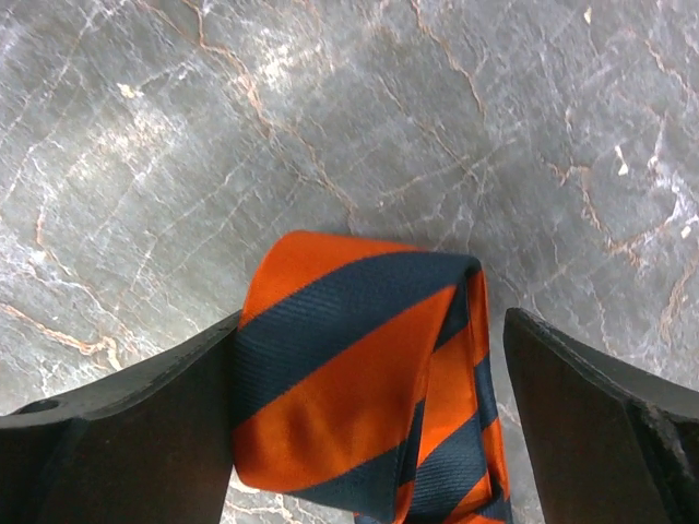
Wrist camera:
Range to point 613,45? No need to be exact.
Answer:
~13 centimetres.
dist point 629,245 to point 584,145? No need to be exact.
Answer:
~4 centimetres.
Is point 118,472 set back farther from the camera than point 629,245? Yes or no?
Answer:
No.
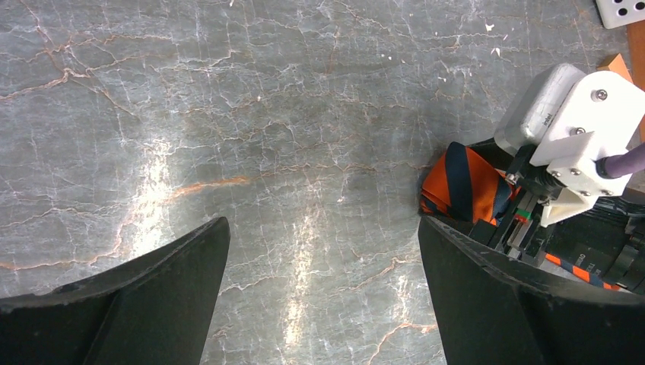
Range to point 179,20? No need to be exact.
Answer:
~23 centimetres.
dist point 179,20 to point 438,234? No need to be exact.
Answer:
~23 centimetres.
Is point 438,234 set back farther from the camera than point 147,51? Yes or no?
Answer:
No.
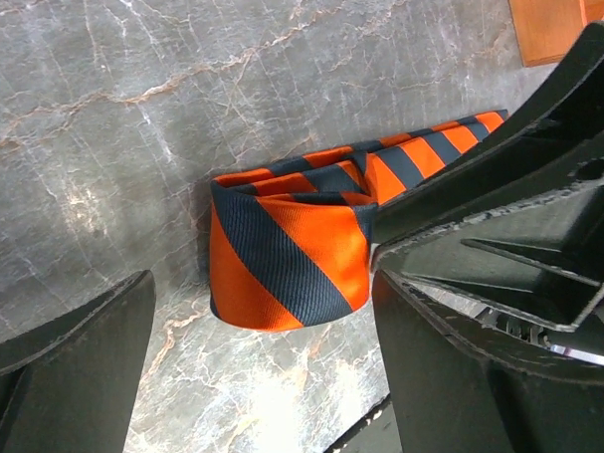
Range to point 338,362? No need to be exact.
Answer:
~25 centimetres.
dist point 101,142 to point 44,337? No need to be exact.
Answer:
~8 centimetres.
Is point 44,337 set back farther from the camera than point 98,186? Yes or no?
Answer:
No.
